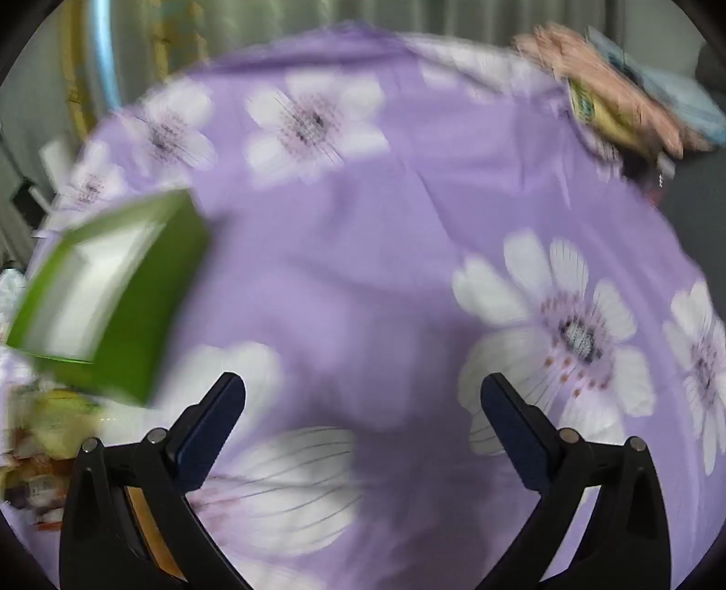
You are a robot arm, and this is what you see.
<question>Determine whether the surface at (292, 404) is positioned farther from the camera than the surface at (348, 512). Write 1 for yes and 0 for no.</question>
<answer>1</answer>
<question>Distance of the surface at (338, 292) from the lens? (Unit: cm) A rough figure will do. Leave out the unit.</question>
<answer>19</answer>
<question>I want to know how far the surface at (352, 394) is from the camera. (Unit: cm) A rough figure will do. Leave out the unit.</question>
<answer>14</answer>
<question>Please estimate how far the surface at (338, 292) lies from the surface at (348, 512). (Unit: cm) A rough figure will do. Leave out the unit.</question>
<answer>14</answer>
<question>What's the 3D distance the surface at (292, 404) to the surface at (352, 394)? (Unit: cm) A rough figure will do. Leave out the unit.</question>
<answer>3</answer>
<question>depth of the surface at (544, 259)
(Unit: cm) A rough figure will do. Leave out the unit.</question>
<answer>23</answer>
<question>Report the depth value at the surface at (154, 424). (Unit: cm) A rough figure will do. Leave out the unit.</question>
<answer>12</answer>
<question>How far does the surface at (197, 88) lie from the point of view of this shot? (Unit: cm) A rough figure will do. Leave out the unit.</question>
<answer>36</answer>
